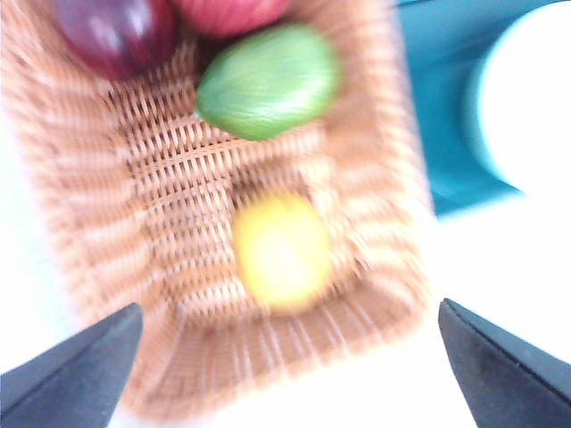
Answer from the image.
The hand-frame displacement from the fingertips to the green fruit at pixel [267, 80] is 1.5 centimeters to the left, 6.2 centimeters up and 12.9 centimeters forward.
